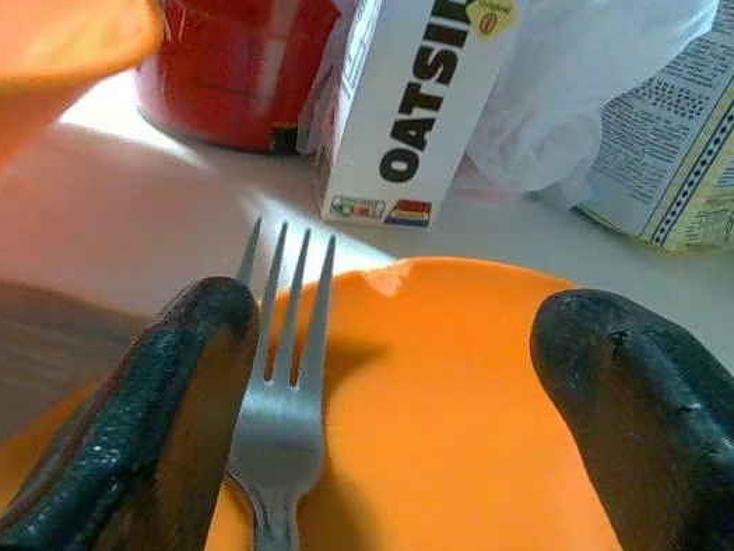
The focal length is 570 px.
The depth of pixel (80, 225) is 6.7 inches.
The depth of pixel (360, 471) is 4.7 inches.
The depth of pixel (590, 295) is 3.7 inches.
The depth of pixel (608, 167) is 9.9 inches.
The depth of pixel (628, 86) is 7.8 inches.
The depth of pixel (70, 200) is 7.1 inches.
